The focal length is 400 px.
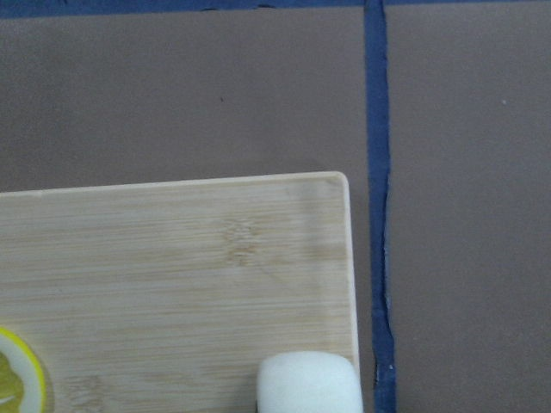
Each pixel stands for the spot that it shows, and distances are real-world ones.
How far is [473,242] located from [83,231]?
0.16 metres

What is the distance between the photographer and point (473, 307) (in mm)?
172

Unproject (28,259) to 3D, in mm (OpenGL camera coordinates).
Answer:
(-98, -20, -159)

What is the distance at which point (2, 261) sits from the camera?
0.521ft

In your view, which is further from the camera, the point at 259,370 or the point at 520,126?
the point at 520,126

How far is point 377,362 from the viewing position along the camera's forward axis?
170mm

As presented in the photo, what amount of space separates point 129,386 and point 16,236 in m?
0.07

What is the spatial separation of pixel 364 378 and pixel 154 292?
95 millimetres

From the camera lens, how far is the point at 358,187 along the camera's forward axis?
17.2 cm

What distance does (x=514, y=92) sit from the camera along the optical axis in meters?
0.17

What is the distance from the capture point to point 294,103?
0.17 metres

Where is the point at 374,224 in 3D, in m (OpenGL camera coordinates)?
(0.042, -0.007, -0.172)

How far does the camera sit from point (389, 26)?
17.4 centimetres

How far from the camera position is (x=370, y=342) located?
6.70 inches

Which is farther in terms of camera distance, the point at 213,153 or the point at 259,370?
the point at 213,153

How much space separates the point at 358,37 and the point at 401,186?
67 millimetres

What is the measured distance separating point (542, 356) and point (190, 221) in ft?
0.53

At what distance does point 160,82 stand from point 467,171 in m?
0.14

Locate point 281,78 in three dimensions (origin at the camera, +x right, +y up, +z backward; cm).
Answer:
(0.3, 5.6, -17.4)

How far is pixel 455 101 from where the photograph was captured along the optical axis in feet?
0.57
